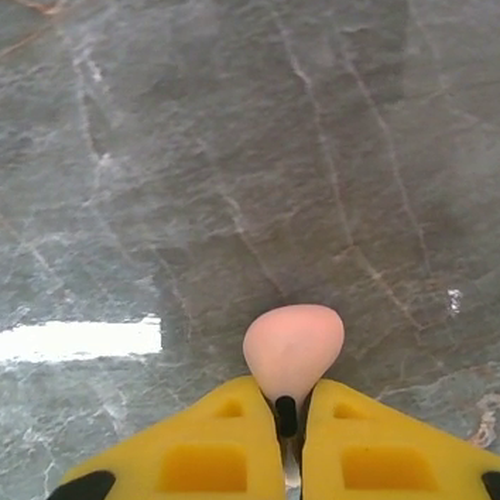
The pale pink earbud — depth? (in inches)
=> 3.5 in
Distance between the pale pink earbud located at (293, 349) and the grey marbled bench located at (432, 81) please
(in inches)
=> 1.9 in
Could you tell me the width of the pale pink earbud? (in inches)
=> 0.6 in
